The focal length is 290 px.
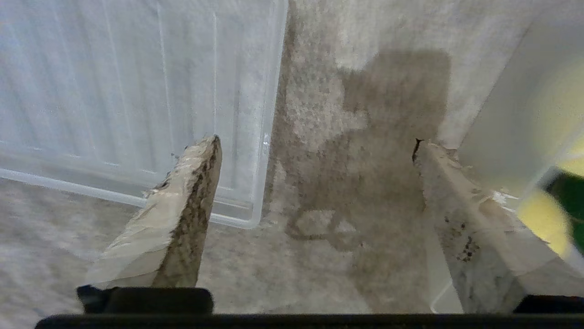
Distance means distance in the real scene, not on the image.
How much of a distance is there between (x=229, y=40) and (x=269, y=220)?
0.482 feet

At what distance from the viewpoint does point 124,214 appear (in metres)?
0.28

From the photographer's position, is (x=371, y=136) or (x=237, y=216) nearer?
(x=371, y=136)

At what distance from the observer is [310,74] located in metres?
0.18

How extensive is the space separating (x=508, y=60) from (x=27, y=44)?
1.002ft

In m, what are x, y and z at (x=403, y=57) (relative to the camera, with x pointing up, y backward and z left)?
(0.062, -0.169, -0.064)

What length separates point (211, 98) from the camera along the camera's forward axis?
0.660 ft

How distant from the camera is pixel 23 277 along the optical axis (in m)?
0.38

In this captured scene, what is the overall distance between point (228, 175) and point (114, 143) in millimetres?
96

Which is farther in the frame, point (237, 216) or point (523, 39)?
point (237, 216)

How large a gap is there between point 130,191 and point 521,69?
298 millimetres

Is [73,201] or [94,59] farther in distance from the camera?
[73,201]

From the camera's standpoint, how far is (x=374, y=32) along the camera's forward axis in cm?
16.5

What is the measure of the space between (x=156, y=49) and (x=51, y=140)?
136 mm

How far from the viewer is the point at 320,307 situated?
312 millimetres

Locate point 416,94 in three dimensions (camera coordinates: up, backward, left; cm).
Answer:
(4.3, -18.0, -7.6)

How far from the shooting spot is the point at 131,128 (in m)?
0.22

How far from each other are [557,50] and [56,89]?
31.3 cm

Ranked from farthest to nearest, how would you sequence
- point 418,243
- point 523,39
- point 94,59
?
point 418,243
point 94,59
point 523,39

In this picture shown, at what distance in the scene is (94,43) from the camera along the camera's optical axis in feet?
0.63

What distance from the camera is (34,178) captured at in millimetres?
271

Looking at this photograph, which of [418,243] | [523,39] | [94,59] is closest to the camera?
[523,39]

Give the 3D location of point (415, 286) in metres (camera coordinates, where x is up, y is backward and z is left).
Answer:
(-0.114, -0.272, -0.116)
